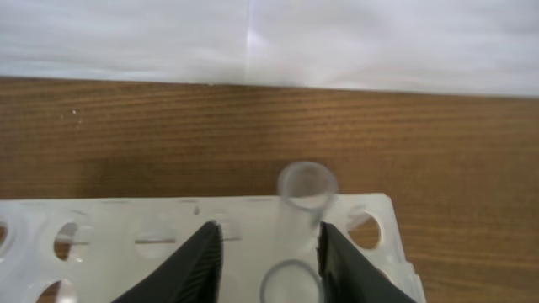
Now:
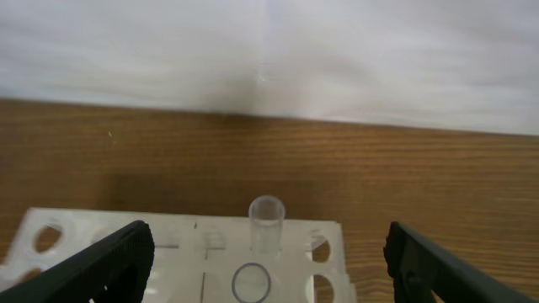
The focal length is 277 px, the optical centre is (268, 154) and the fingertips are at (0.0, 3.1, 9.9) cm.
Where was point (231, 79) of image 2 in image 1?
[216, 38]
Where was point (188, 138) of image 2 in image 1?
[168, 113]
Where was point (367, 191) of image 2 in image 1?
[384, 168]
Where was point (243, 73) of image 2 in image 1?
[231, 29]
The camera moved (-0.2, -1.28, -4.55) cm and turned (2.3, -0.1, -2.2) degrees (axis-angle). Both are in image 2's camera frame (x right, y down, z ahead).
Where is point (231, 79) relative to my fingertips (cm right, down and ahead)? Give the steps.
In image 1: (216, 38)
Lens distortion: small
Corrected for the turn = (216, 38) rotated by (-2.3, 0.1, 2.2) degrees = (222, 49)
Parallax in y = 49 - 79 = -30 px
Pixels from centre = 49 - 154 = -105 px
Depth = (focal length · move down - pixels from centre · move ahead) / parallax = (277 · (-1.28) - (-105) · (-4.55)) / (-30) = (-354.56 - 477.75) / (-30) = -832.31 / (-30) = 27.7 cm
Right of the camera = (x - centre x) · depth / focal length = (231 - 268) · 27.7 / 277 = -3.7 cm
Down from the camera = (y - centre y) · depth / focal length = (79 - 154) · 27.7 / 277 = -7.5 cm
Offset = (right, down, depth) - fingertips = (-3.7, -7.5, 27.7) - (0.0, 3.1, 9.9) = (-3.7, -10.6, 17.8) cm
If I closed now, would that point be between the fingertips? no
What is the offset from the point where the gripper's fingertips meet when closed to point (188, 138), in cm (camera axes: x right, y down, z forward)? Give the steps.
In image 1: (168, 113)
Lens distortion: small
Corrected for the turn = (168, 113) rotated by (-2.3, 0.1, 2.2) degrees = (171, 121)
Parallax in x = 171 - 188 = -17 px
Pixels from centre = 171 - 268 = -97 px
Depth = (focal length · move right - pixels from centre · move ahead) / parallax = (277 · (-0.2) - (-97) · (-4.55)) / (-17) = (-55.4 - 441.35) / (-17) = -496.75 / (-17) = 29.2 cm
Right of the camera = (x - centre x) · depth / focal length = (188 - 268) · 29.2 / 277 = -8.4 cm
Down from the camera = (y - centre y) · depth / focal length = (138 - 154) · 29.2 / 277 = -1.7 cm
Offset = (right, down, depth) - fingertips = (-8.4, -1.7, 29.2) - (0.0, 3.1, 9.9) = (-8.4, -4.8, 19.3) cm
If I closed now, would that point be between the fingertips? no
